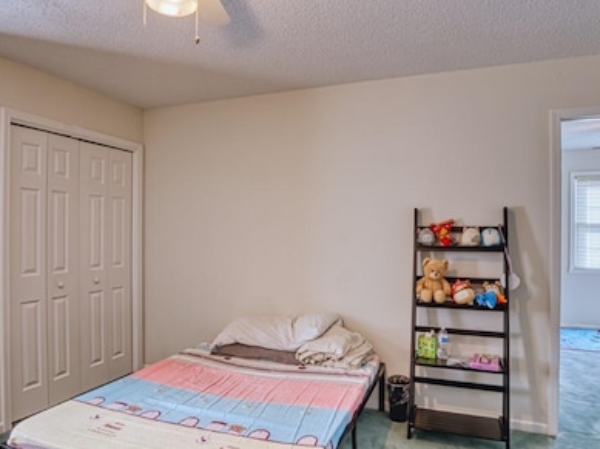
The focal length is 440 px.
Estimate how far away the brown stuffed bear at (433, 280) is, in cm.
293.0
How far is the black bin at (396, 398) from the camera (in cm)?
303.1
